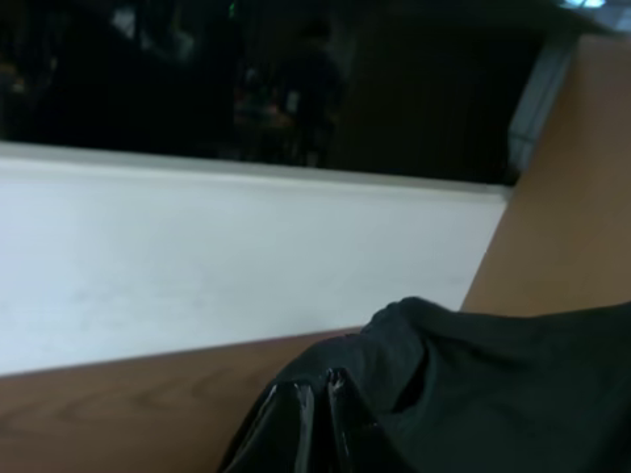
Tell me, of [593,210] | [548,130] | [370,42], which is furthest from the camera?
[548,130]

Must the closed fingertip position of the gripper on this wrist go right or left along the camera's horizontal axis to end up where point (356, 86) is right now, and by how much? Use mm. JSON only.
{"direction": "right", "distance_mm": 78}

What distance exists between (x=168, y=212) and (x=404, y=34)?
541 millimetres

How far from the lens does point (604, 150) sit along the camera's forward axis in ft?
2.866

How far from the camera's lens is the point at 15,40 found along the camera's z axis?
22.03 inches

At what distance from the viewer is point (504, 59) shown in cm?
92.5

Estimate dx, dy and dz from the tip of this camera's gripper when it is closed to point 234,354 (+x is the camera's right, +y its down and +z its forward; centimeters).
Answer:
(-16.5, 20.5, 77.5)

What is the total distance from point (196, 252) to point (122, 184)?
17.1 centimetres

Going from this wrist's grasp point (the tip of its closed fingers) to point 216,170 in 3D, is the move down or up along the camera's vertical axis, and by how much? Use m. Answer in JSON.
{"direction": "up", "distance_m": 0.145}

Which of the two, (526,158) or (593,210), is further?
(526,158)

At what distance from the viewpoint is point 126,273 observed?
0.705 meters

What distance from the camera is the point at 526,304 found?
103.9 cm

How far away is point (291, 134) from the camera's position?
79.2cm

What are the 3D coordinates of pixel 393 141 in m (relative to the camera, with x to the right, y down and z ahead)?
(0.165, -0.202, 0.900)

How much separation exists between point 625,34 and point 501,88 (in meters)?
0.281

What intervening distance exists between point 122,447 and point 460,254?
0.847m

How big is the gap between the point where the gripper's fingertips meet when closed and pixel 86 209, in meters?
0.636

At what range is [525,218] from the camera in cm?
103.6

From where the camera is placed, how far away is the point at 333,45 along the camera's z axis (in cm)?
75.5

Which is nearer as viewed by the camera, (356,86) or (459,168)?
(356,86)

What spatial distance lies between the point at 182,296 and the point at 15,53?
1.430 ft

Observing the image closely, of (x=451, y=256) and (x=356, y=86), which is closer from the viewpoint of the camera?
(x=356, y=86)

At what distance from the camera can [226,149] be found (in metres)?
0.750

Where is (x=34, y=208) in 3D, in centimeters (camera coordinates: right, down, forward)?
(-39.2, -4.0, 59.8)

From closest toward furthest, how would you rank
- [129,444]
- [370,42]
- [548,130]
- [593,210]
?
1. [129,444]
2. [370,42]
3. [593,210]
4. [548,130]

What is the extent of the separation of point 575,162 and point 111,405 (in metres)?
1.033

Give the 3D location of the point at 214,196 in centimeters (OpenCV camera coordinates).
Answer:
(-16.7, -6.7, 71.2)
